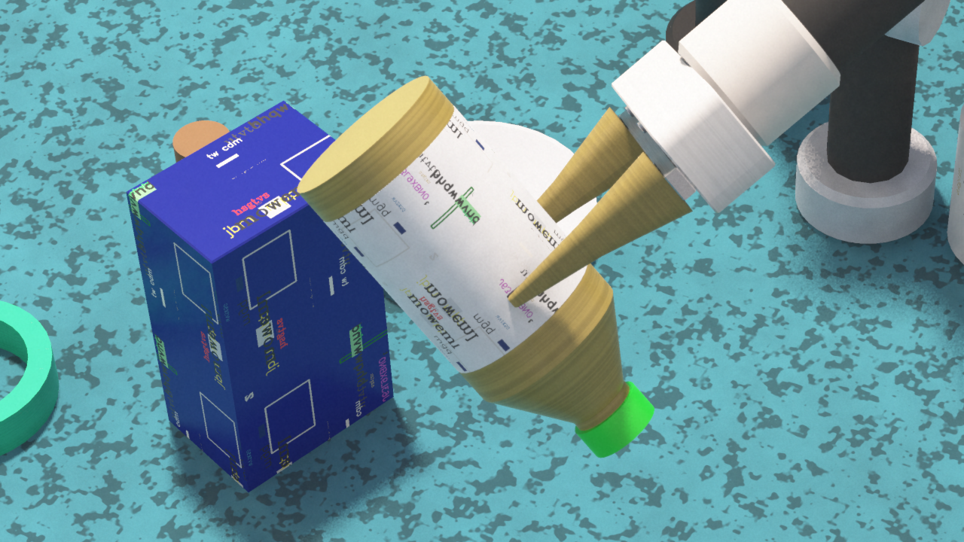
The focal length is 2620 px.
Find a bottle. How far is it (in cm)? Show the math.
Pixel: (469, 260)
Edges: (353, 123), (633, 439)
Span in the image = sqrt((633 - 353)^2 + (439 - 123)^2) = 422 px
Real span ≈ 16.4 cm
Distance from the camera = focal length * real span / span in the image = 2620 * 16.4 / 422 = 101.8 cm
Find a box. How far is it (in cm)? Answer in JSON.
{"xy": [257, 300], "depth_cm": 127.5}
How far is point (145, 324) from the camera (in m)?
1.45
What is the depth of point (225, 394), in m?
1.31
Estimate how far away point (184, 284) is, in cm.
127.8
